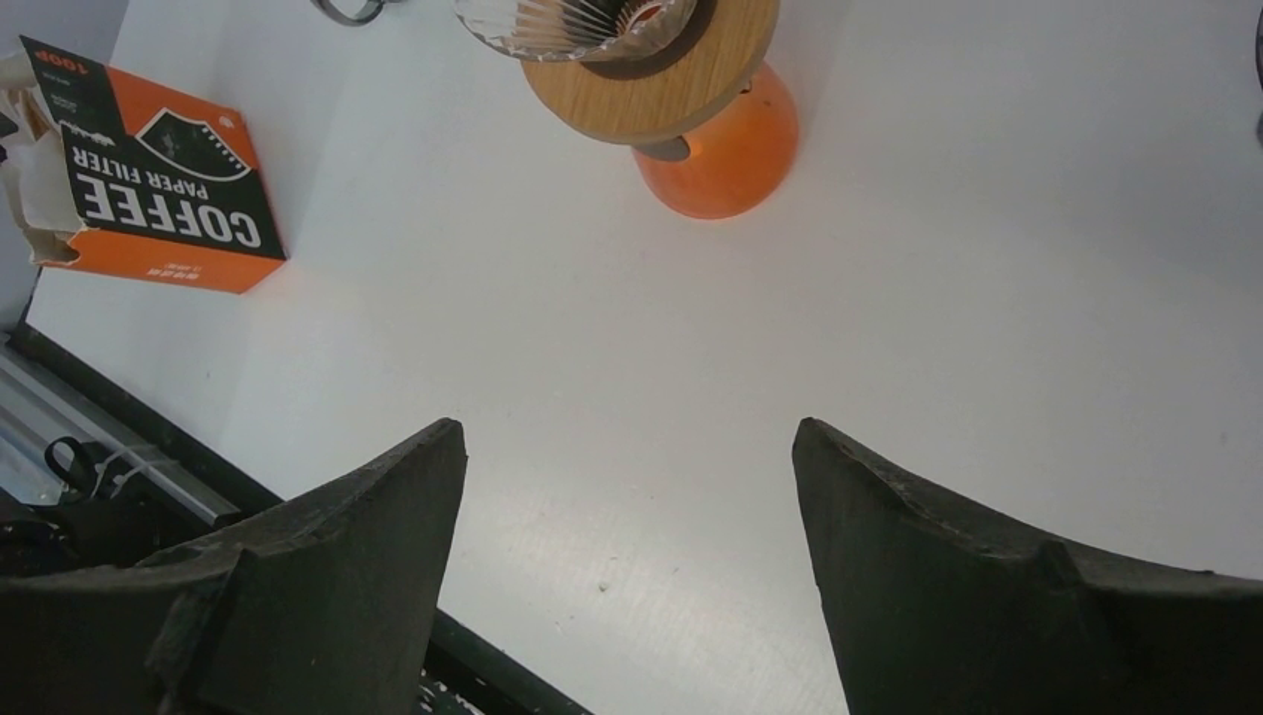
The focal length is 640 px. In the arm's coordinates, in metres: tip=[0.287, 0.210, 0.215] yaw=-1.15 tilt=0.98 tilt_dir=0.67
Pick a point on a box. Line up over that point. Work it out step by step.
Box: at (128, 170)
Going straight down, the gripper lands at: (768, 403)
Offset right in the image: about -0.368 m
Offset up in the image: about 0.140 m
Image right, in the arm's axes = (cos(yaw), sin(yaw)) = (cos(-1.15), sin(-1.15)) = (0.408, -0.913)
Image up, in the arm's axes = (-sin(yaw), cos(yaw)) = (0.913, 0.408)
Move = offset right * image right + offset up * image up = -0.368 * (0.408, -0.913) + 0.140 * (0.913, 0.408) = (-0.022, 0.393) m
New position = tip + move = (0.287, 0.210) + (-0.022, 0.393) = (0.265, 0.603) m
Length of the move = sqrt((-0.022)^2 + 0.393^2) = 0.394 m
Lined up to begin with (within 0.02 m)? 0.394 >= 0.02, so no
